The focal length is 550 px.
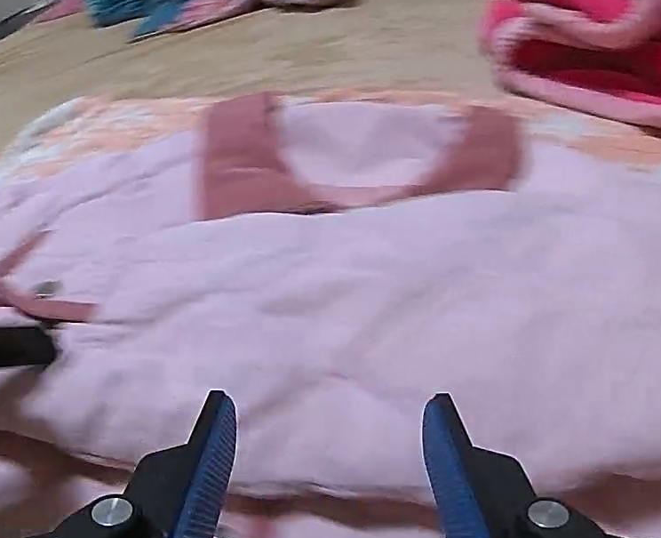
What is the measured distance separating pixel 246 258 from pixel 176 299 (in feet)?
0.120

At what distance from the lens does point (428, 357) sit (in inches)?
7.21

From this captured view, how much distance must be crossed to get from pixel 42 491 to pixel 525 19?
0.573 metres

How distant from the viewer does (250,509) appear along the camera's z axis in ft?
0.597

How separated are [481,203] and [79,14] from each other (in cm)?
163.7

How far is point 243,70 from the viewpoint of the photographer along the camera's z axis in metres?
0.667

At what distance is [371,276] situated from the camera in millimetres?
213

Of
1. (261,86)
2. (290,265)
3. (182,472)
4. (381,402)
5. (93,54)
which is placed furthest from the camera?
(93,54)

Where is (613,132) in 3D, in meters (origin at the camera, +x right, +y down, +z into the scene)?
(0.257, -0.125, 0.438)

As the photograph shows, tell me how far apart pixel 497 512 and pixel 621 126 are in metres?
0.474

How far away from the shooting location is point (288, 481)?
0.565ft

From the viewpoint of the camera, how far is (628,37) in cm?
43.9

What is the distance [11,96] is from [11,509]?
86.5 centimetres

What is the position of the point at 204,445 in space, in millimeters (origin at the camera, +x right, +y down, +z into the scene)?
(-24, 34, 99)

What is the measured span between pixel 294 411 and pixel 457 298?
7.2cm

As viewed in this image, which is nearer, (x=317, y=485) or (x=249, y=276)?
(x=317, y=485)

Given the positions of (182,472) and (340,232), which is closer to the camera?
(182,472)

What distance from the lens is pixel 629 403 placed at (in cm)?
14.7

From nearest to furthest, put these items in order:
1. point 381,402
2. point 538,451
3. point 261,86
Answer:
point 538,451
point 381,402
point 261,86

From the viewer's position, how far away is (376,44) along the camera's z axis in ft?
2.295

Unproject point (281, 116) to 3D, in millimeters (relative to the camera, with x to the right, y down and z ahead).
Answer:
(-38, -116, 403)

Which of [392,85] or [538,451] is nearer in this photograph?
[538,451]

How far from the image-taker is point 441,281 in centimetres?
20.6
